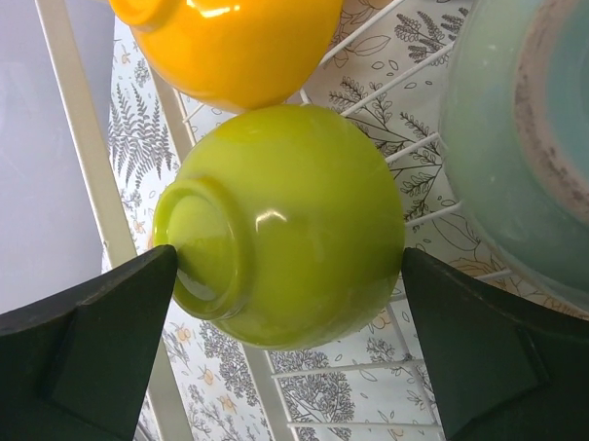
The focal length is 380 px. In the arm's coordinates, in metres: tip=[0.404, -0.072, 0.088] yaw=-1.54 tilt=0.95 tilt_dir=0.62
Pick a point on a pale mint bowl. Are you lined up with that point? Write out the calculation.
Pale mint bowl: at (543, 139)
Where the gripper would land if lowered straight down: (288, 257)
Offset right in the image ~ 0.085 m
Offset up in the image ~ 0.040 m
Image right, in the arm's axes = (cos(yaw), sin(yaw)) = (cos(-1.54), sin(-1.54)) = (0.031, -1.000)
Image up, in the arm's axes = (-sin(yaw), cos(yaw)) = (1.000, 0.031)
Move = offset right * image right + offset up * image up = 0.085 * (0.031, -1.000) + 0.040 * (1.000, 0.031) = (0.043, -0.084) m
New position = tip + move = (0.404, -0.072) + (0.043, -0.084) = (0.447, -0.156) m
Length of the move = sqrt(0.043**2 + (-0.084)**2) = 0.094 m
Lined up (within 0.02 m)? 0.094 >= 0.02, so no
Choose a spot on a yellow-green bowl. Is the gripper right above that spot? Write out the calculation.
Yellow-green bowl: at (290, 227)
Where the gripper would land if lowered straight down: (288, 257)
Offset right in the image ~ 0.016 m
Offset up in the image ~ 0.015 m
Image right, in the arm's axes = (cos(yaw), sin(yaw)) = (cos(-1.54), sin(-1.54)) = (0.031, -1.000)
Image up, in the arm's axes = (-sin(yaw), cos(yaw)) = (1.000, 0.031)
Move = offset right * image right + offset up * image up = 0.016 * (0.031, -1.000) + 0.015 * (1.000, 0.031) = (0.015, -0.016) m
New position = tip + move = (0.404, -0.072) + (0.015, -0.016) = (0.419, -0.088) m
Length of the move = sqrt(0.015**2 + (-0.016)**2) = 0.022 m
Lined up (within 0.02 m)? 0.022 >= 0.02, so no
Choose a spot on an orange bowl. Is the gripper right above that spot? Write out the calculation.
Orange bowl: at (232, 32)
Where the gripper would land if lowered straight down: (288, 257)
Offset right in the image ~ -0.018 m
Offset up in the image ~ 0.085 m
Image right, in the arm's axes = (cos(yaw), sin(yaw)) = (cos(-1.54), sin(-1.54)) = (0.031, -1.000)
Image up, in the arm's axes = (-sin(yaw), cos(yaw)) = (1.000, 0.031)
Move = offset right * image right + offset up * image up = -0.018 * (0.031, -1.000) + 0.085 * (1.000, 0.031) = (0.084, 0.021) m
New position = tip + move = (0.404, -0.072) + (0.084, 0.021) = (0.488, -0.051) m
Length of the move = sqrt(0.084**2 + 0.021**2) = 0.087 m
Lined up (within 0.02 m)? 0.087 >= 0.02, so no
